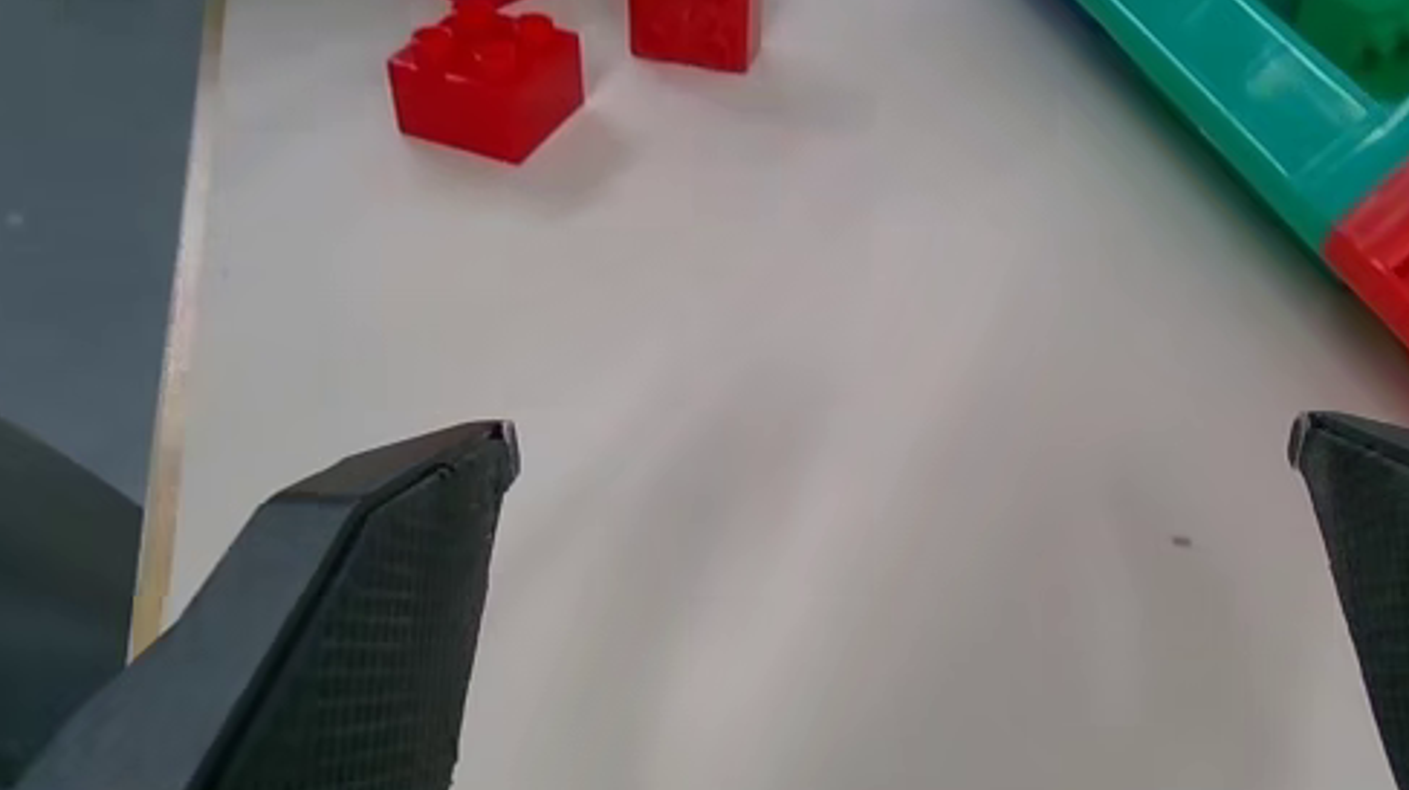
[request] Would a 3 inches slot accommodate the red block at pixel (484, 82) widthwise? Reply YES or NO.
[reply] YES.
